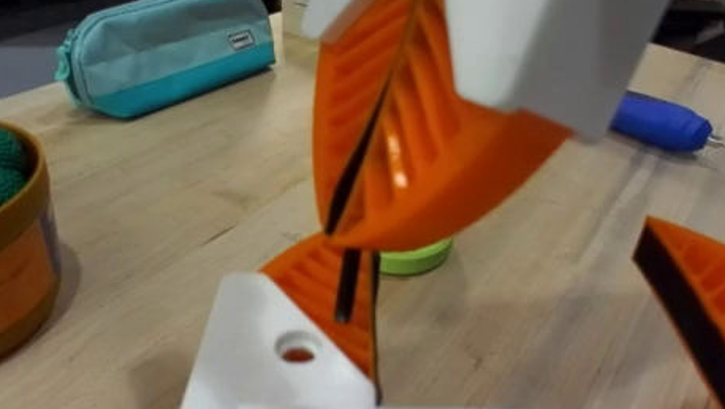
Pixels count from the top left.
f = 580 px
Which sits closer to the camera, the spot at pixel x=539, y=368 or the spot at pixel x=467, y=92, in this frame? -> The closer one is the spot at pixel x=467, y=92.
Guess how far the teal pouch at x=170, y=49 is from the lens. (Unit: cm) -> Its depth is about 57 centimetres.
